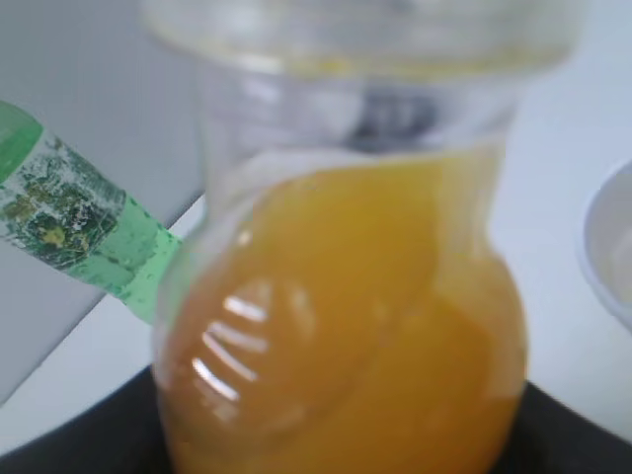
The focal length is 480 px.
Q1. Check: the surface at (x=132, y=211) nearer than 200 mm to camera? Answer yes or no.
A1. No.

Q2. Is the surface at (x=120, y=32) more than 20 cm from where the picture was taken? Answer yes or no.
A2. Yes.

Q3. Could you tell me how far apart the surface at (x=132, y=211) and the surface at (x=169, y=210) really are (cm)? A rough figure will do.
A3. Looks like 13 cm.

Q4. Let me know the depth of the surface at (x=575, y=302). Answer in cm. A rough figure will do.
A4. The camera is 21 cm from the surface at (x=575, y=302).

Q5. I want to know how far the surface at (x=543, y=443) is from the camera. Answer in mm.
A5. The camera is 68 mm from the surface at (x=543, y=443).

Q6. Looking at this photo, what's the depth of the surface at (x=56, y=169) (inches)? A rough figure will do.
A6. Looks like 10 in.

